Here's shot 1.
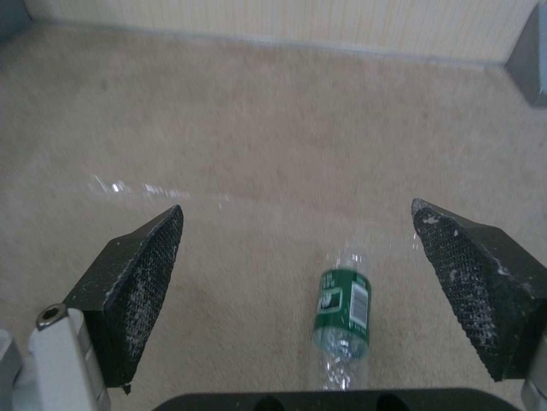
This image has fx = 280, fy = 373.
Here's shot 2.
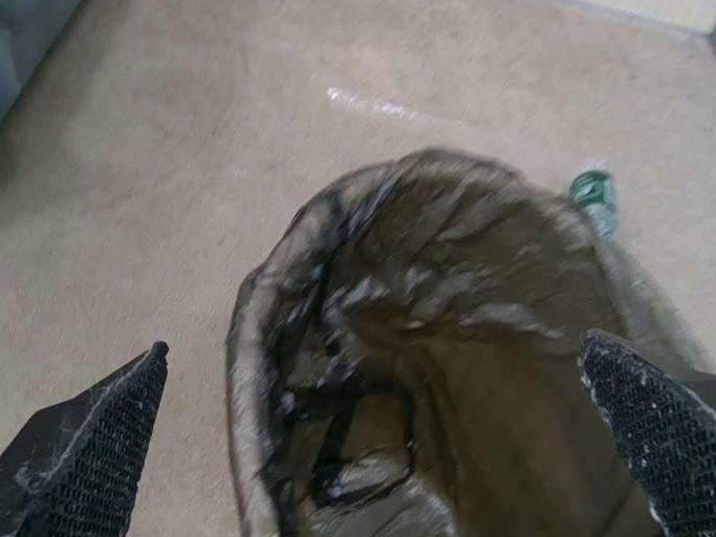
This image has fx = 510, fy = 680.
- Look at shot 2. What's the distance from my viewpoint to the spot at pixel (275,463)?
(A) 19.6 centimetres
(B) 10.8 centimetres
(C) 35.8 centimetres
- (A)
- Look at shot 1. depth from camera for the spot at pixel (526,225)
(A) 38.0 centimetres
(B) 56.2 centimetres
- (A)
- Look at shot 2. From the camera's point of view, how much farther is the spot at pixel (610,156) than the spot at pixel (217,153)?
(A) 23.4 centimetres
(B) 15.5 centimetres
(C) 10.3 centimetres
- (B)
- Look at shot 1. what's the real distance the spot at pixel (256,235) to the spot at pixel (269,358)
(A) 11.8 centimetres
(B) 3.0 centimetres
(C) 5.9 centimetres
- (A)
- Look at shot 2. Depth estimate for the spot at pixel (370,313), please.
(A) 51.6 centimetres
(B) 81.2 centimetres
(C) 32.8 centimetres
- (C)
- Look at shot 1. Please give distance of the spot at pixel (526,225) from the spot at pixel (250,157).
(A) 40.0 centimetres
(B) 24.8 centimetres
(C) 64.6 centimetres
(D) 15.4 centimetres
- (A)
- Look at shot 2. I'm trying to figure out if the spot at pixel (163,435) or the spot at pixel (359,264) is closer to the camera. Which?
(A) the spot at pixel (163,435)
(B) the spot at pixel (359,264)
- (B)
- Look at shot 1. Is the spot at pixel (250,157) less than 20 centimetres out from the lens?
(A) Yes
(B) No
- (B)
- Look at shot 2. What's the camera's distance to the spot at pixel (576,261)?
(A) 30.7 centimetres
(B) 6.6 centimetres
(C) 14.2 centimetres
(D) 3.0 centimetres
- (A)
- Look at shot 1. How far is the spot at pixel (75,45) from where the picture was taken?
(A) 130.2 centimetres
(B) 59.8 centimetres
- (B)
